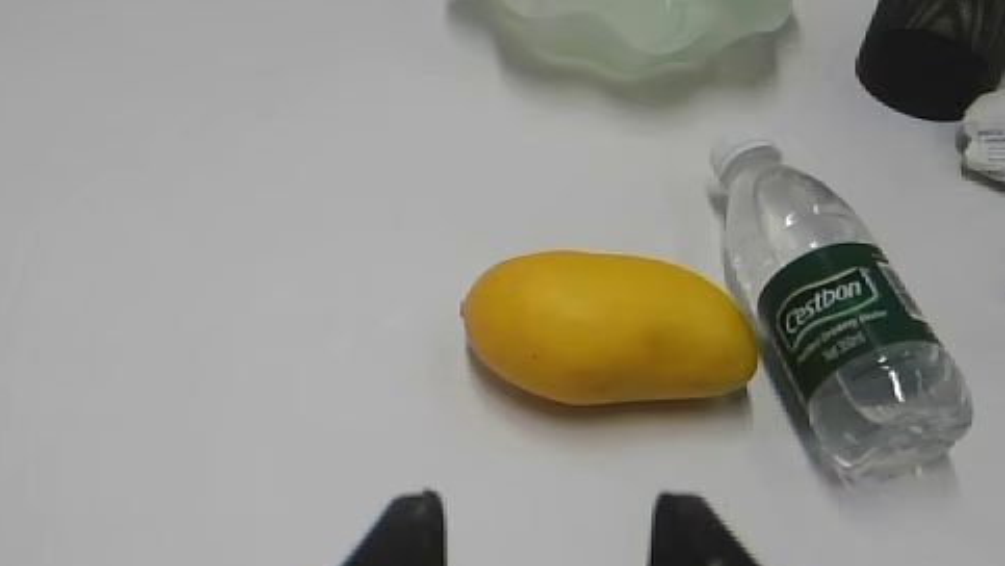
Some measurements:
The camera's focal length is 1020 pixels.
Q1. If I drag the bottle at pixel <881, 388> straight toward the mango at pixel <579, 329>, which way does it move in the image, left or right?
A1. left

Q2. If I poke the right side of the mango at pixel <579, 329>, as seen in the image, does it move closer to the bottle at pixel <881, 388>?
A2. no

